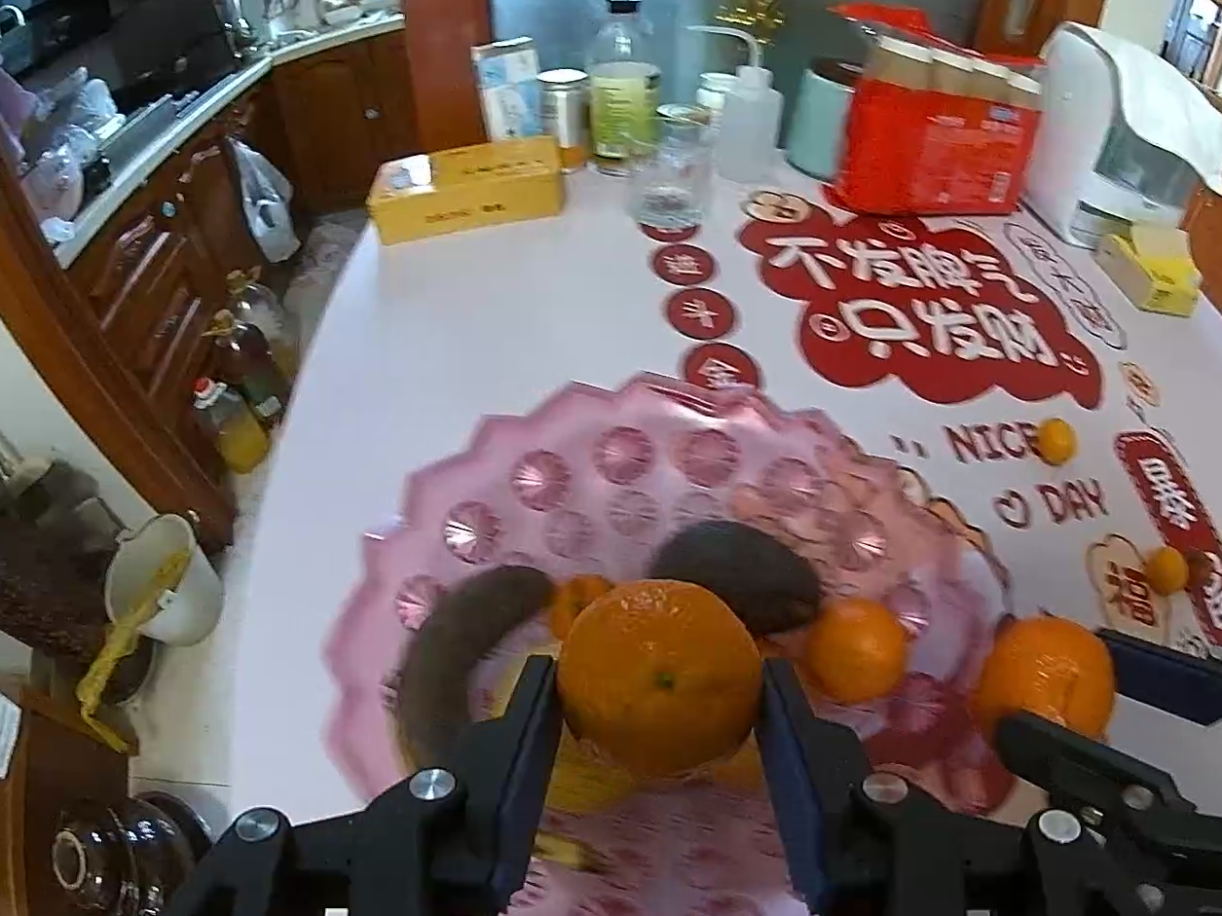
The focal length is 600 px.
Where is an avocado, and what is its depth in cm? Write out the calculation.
Location: (762, 581)
Endpoints: (673, 536), (815, 614)
Apparent size = sqrt((815 - 673)^2 + (614 - 536)^2) = 162 px
Actual size ≈ 7.0 cm
Distance from the camera = focal length * actual size / apparent size = 600 * 7.0 / 162 = 25.9 cm
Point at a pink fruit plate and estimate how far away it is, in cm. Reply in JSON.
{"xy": [687, 910], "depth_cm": 19.6}
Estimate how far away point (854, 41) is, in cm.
50.4
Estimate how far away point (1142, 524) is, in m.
0.343
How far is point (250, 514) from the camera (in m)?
1.165
